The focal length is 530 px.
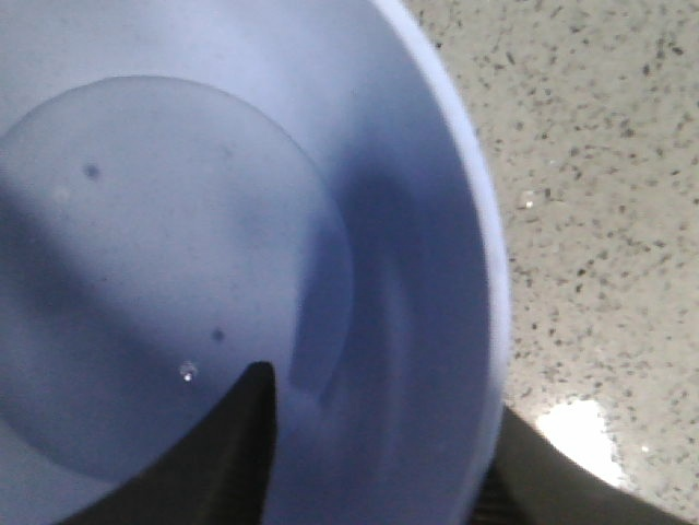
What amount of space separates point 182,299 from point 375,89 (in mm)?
83

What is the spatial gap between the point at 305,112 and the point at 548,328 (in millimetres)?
92

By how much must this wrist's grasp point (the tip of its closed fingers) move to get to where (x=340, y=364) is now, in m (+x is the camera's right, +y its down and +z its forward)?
(-0.004, -0.002, 0.022)

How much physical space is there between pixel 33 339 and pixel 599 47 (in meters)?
0.18

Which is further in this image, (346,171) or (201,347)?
(201,347)

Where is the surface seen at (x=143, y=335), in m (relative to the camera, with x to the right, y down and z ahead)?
(-0.057, 0.023, 0.146)

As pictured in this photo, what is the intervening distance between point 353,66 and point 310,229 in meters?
0.05

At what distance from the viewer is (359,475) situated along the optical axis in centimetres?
11.1

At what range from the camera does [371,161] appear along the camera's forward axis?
10.8 cm

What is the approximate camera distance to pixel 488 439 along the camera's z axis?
0.08 metres

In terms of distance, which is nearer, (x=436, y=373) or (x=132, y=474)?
(x=436, y=373)

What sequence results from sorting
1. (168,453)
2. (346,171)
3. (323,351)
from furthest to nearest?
(323,351)
(346,171)
(168,453)

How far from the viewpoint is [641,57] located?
0.16m

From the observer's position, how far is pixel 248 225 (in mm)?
144

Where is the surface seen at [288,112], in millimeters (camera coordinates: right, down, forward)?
(-16, -34, 130)

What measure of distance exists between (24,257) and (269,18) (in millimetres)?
94

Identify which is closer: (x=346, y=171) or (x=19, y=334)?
(x=346, y=171)

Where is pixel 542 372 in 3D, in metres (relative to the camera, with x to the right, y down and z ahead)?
(0.054, 0.035, 0.155)

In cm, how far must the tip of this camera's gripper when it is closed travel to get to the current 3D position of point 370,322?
1.8

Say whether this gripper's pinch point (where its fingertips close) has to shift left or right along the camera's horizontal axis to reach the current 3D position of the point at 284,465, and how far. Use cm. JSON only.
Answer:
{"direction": "left", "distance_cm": 1.8}

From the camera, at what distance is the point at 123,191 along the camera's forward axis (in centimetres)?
14.5

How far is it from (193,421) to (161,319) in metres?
0.03

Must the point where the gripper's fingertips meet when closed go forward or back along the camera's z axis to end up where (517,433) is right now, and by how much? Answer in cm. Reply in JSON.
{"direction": "back", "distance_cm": 3.5}

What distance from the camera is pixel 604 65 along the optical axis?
0.16 meters

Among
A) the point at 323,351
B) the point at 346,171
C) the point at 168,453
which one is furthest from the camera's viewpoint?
the point at 323,351

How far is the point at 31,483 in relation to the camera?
138 millimetres

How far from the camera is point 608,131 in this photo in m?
0.16
